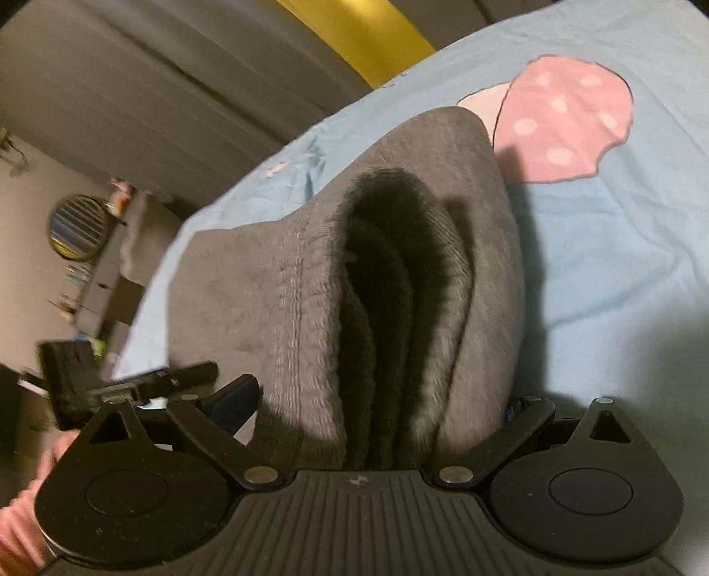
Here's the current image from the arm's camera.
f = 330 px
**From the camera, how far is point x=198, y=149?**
134.0 centimeters

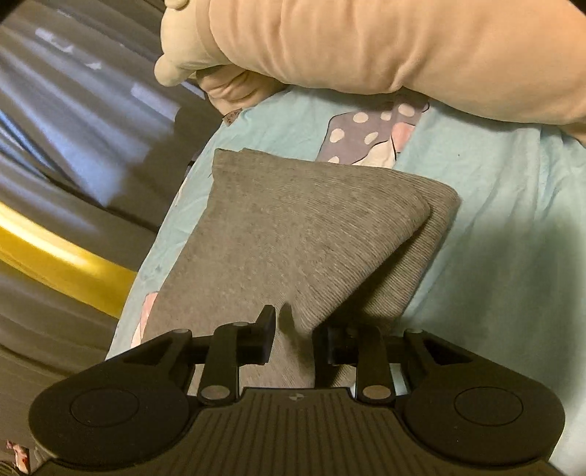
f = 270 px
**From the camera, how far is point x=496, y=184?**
13.2 centimeters

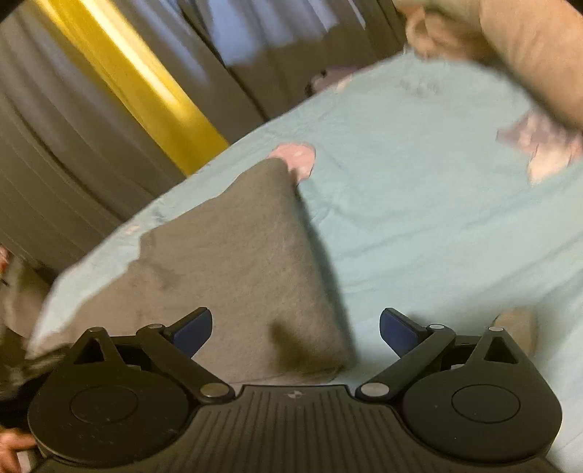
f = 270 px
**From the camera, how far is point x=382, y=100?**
37.0 centimeters

